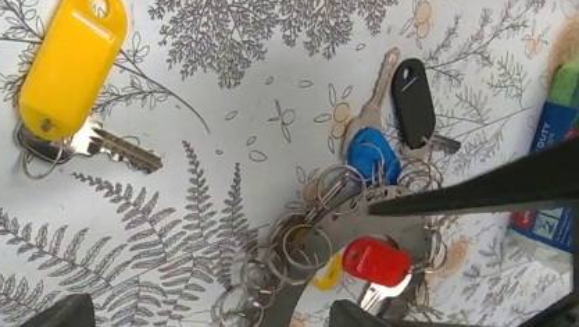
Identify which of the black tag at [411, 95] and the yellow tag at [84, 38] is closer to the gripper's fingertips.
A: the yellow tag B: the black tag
A
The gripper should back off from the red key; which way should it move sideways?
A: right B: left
B
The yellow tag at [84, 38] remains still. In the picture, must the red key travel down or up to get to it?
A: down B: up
B
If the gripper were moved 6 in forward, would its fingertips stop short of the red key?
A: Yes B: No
B
